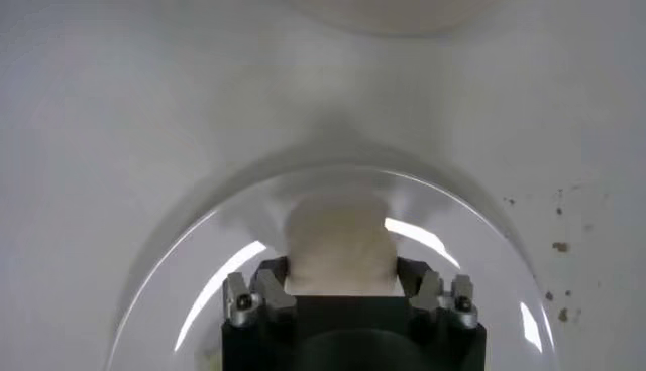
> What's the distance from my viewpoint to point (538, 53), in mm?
276 millimetres
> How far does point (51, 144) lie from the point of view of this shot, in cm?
23.2 centimetres
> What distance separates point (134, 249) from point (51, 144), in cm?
9.3 centimetres
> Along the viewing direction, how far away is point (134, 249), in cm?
23.6 centimetres
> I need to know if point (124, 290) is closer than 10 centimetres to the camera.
No
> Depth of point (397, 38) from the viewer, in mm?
262 millimetres
